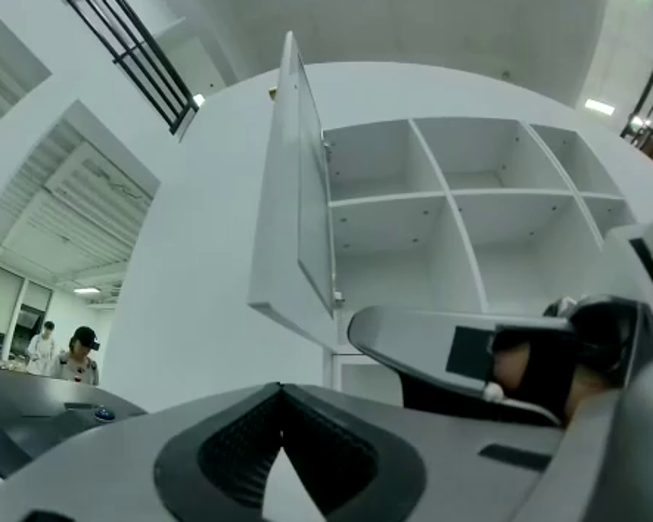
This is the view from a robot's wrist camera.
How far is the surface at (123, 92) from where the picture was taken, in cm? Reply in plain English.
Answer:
The surface at (123, 92) sits about 89.8 cm away.
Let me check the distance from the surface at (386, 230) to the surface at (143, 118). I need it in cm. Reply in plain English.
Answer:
Looks like 178.8 cm.
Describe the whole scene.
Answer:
A wide-angle view shows a white cabinet with an open door and empty compartments. Pale gray robot or gripper parts fill the bottom and right of the view. Two people are in the background on the left, in a bright indoor space.
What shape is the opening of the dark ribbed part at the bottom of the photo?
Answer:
It is a pointed V-shaped opening, like an upside-down V.
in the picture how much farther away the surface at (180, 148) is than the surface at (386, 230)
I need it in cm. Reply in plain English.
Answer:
by 87.9 cm
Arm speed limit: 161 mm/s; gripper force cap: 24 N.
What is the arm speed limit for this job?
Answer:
The arm speed limit is 161 mm/s.
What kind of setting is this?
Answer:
A bright indoor room with white walls
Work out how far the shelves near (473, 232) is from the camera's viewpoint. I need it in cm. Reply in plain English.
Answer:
Around 60.3 cm.
